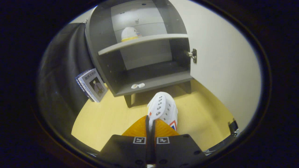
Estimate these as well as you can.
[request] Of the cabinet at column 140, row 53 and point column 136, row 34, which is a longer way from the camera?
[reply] The cabinet at column 140, row 53 is deeper.
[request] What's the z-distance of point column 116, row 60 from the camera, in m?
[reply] Maybe 0.36 meters.
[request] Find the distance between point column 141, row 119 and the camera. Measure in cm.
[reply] Point column 141, row 119 sits about 13 centimeters away.
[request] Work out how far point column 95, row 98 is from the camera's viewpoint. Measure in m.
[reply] Roughly 0.43 meters.
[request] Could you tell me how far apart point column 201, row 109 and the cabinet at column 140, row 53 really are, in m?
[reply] Best guess: 0.53 meters.
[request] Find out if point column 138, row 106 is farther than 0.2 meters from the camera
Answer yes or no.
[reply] Yes
